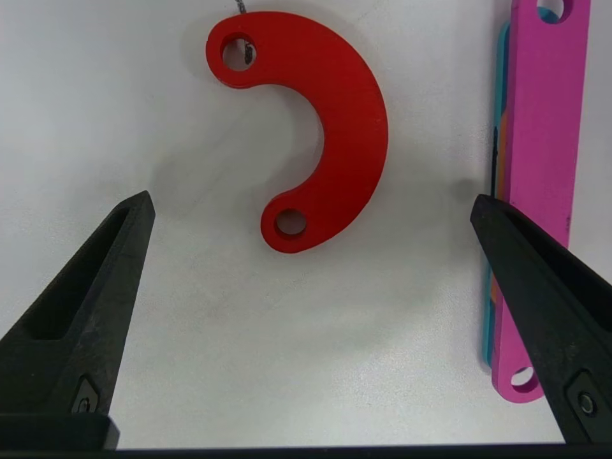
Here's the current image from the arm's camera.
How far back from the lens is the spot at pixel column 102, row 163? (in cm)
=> roughly 12.2 centimetres
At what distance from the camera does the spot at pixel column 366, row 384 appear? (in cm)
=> roughly 14.7 centimetres
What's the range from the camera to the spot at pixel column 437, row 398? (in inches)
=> roughly 5.9 inches
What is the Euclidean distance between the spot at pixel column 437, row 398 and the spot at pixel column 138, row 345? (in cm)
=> roughly 10.7 centimetres
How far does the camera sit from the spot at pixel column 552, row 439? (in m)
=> roughly 0.158 metres
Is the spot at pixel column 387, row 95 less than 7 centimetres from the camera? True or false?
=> false
